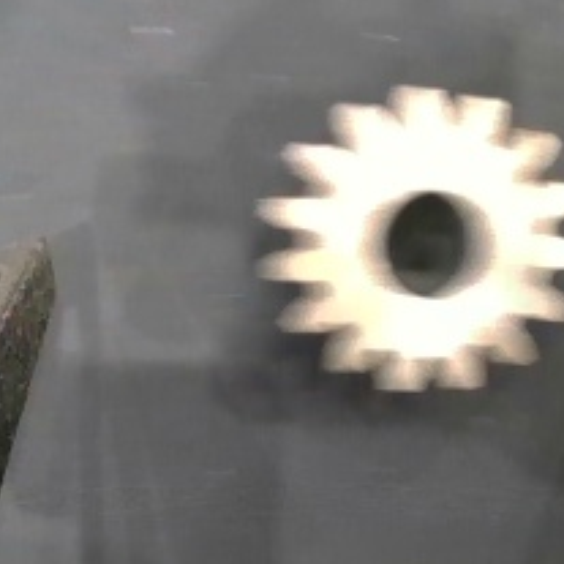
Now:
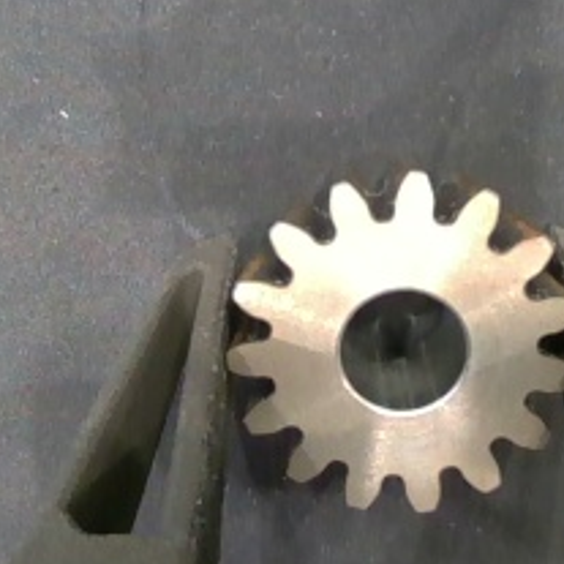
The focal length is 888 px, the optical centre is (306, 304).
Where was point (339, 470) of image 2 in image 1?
[376, 365]
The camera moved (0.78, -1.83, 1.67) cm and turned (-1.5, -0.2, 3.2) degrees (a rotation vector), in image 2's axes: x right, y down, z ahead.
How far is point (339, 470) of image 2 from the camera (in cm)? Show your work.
Match in image 1: (376, 365)
Lens distortion: small
With the camera's turn undone = (376, 365) rotated by (1.5, 0.2, -3.2) degrees = (382, 338)
Disparity in y = 338 - 470 = -132 px
Pixels from centre = 338 - 304 = 34 px
Depth = (focal length · move down - pixels from centre · move ahead) / disparity = (888 · (-1.83) - 34 · 1.67) / (-132) = (-1625.04 - 56.78) / (-132) = -1681.82 / (-132) = 12.7 cm
